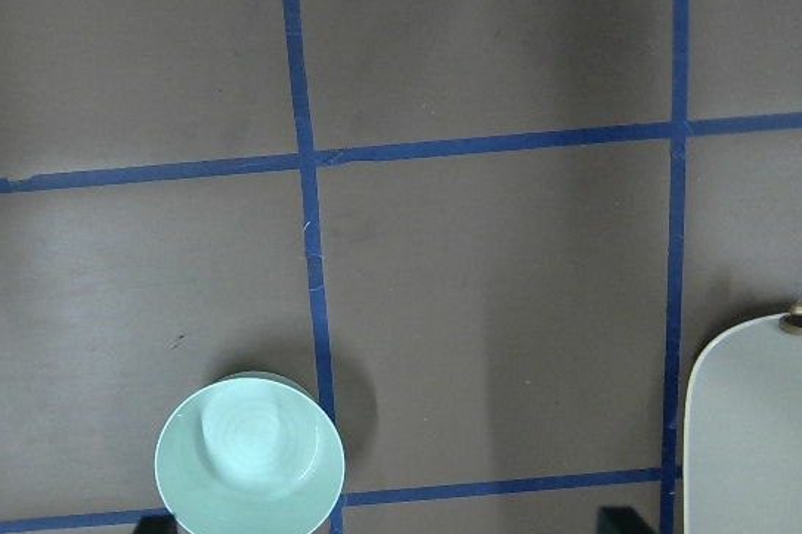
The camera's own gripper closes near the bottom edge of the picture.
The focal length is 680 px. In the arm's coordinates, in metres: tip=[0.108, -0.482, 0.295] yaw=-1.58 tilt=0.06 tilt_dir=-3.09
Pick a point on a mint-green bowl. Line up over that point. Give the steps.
Mint-green bowl: pixel (248, 452)
Where the gripper would land: (350, 300)
Gap right in the picture: about -0.071 m
Gap up in the picture: about -0.108 m
Picture right, in the arm's axes = (cos(yaw), sin(yaw)) = (cos(-1.58), sin(-1.58)) = (-0.009, -1.000)
Picture up, in the arm's axes = (-sin(yaw), cos(yaw)) = (1.000, -0.009)
Move = gap right * picture right + gap up * picture up = -0.071 * (-0.009, -1.000) + (-0.108) * (1.000, -0.009) = (-0.107, 0.072) m
Target = tip + move = (0.108, -0.482) + (-0.107, 0.072) = (0.001, -0.410) m
Length of the move = sqrt((-0.107)^2 + 0.072^2) = 0.129 m
Already lined up (within 0.02 m)? 0.129 >= 0.02, so no
